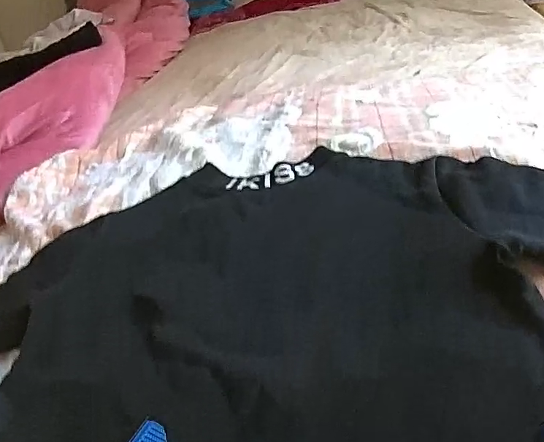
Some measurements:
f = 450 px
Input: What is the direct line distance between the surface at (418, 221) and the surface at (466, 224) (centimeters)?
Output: Looks like 3.9 centimeters.
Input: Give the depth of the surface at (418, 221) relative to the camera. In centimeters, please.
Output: About 34.1 centimeters.
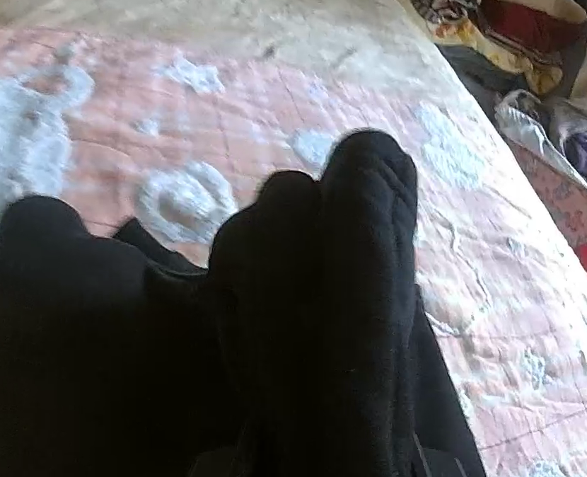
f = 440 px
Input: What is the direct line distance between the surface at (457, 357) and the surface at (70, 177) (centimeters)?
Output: Looks like 26.6 centimeters.
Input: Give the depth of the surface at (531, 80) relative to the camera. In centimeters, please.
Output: About 136.3 centimeters.
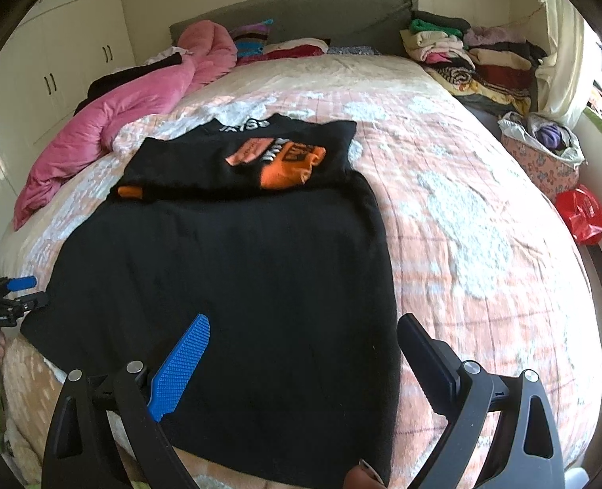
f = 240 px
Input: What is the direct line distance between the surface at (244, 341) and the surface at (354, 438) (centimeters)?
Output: Looks like 9.7 centimeters.
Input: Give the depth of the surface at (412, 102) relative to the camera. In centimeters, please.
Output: About 48.6 centimeters.
